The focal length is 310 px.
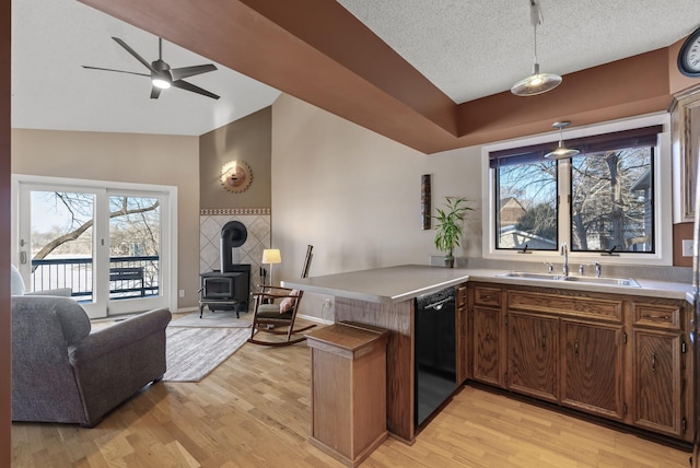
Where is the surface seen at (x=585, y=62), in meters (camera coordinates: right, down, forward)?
(1.73, -1.26, 2.30)

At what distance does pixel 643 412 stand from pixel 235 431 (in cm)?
261

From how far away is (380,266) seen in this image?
4.04m

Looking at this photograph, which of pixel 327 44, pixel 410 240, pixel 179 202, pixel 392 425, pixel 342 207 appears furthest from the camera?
pixel 179 202

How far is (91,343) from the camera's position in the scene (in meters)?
2.03

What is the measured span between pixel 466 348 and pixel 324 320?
240 centimetres

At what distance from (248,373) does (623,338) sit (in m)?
2.93

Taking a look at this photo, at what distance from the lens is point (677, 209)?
2221 millimetres

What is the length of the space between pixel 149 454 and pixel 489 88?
3584 mm

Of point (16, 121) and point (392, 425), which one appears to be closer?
point (392, 425)

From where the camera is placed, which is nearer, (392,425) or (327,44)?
(327,44)

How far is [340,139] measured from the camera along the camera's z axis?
445 centimetres

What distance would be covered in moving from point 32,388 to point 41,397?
8 cm

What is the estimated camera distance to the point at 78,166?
14.8 feet

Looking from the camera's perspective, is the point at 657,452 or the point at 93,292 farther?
the point at 93,292

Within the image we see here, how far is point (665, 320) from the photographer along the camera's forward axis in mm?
1904

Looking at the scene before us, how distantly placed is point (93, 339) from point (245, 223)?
3.54 m

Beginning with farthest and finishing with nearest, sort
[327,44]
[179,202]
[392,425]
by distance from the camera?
[179,202] → [392,425] → [327,44]

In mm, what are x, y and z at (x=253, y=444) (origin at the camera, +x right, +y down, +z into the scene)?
(-594, 1292, 1925)

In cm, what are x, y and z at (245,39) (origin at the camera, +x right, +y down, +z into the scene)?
(-49, -92, 148)

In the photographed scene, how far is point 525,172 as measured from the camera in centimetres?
312

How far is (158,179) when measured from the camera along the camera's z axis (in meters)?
5.09

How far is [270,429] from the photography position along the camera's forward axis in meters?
2.08
